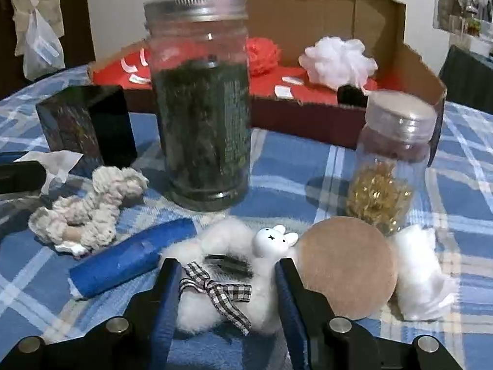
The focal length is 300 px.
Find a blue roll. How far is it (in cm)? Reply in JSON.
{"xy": [129, 258], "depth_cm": 14.4}
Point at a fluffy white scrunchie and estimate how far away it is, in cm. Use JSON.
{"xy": [86, 221], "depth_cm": 17.4}
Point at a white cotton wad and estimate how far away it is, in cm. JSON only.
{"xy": [424, 289], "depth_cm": 11.2}
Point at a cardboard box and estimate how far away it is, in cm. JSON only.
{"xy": [295, 16], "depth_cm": 41.0}
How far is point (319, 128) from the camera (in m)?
0.239
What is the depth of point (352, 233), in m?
0.138
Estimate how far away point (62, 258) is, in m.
0.160
